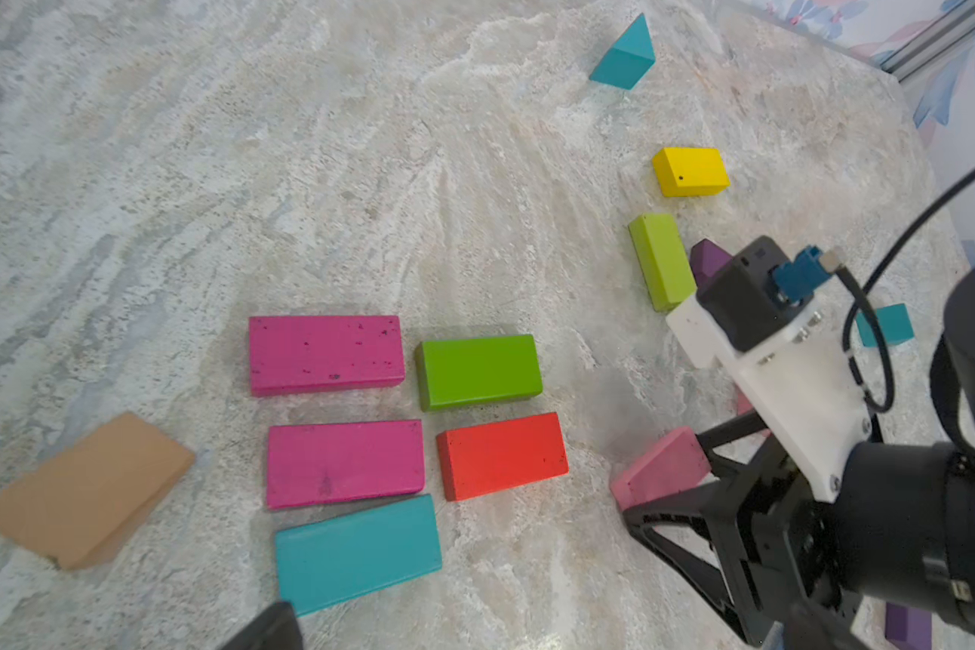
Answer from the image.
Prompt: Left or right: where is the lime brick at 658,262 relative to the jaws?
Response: right

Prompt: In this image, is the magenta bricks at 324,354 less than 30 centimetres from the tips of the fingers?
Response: yes

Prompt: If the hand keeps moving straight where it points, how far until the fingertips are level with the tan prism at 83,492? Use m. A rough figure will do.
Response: around 0.06 metres

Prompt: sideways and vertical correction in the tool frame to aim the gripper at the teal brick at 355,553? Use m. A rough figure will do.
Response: left by 0.07 metres / down by 0.07 metres

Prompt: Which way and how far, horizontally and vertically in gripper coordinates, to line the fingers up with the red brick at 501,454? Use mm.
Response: left by 21 millimetres / down by 67 millimetres

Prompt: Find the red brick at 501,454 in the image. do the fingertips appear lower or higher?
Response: lower

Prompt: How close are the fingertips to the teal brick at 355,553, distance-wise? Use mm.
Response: around 130 millimetres

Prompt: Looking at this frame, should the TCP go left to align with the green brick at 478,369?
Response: yes

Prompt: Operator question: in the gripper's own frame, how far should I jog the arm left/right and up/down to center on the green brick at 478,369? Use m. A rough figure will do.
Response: left by 0.03 metres / down by 0.04 metres

